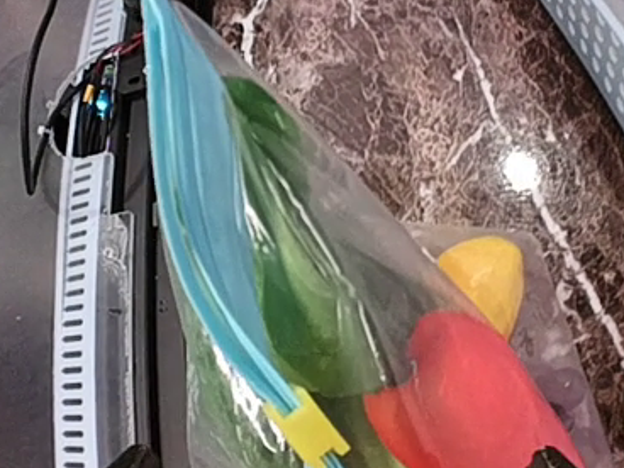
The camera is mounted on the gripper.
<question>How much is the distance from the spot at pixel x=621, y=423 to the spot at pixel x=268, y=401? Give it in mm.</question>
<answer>243</answer>
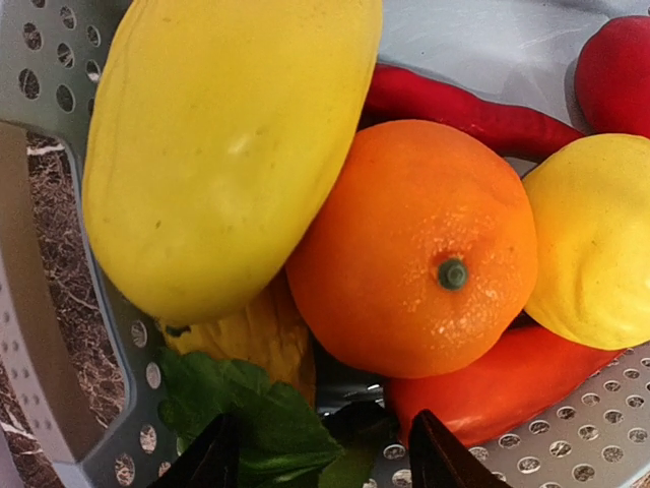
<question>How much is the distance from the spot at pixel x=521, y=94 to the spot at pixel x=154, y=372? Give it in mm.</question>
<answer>188</answer>
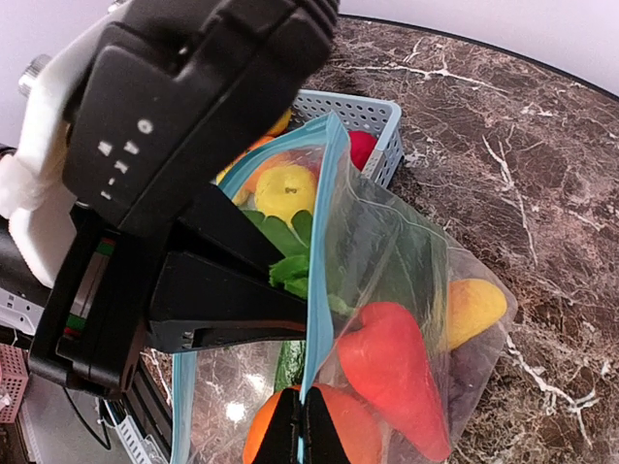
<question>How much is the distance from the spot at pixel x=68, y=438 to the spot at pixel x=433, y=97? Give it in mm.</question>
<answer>865</answer>
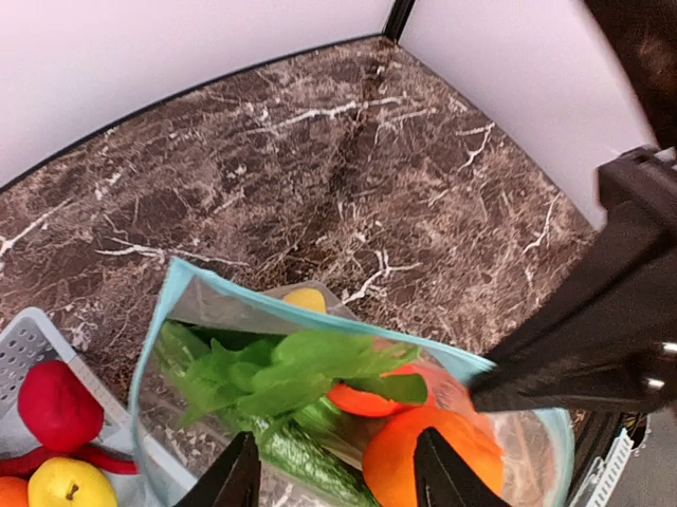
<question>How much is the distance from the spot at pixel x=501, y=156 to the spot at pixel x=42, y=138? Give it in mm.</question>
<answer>700</answer>
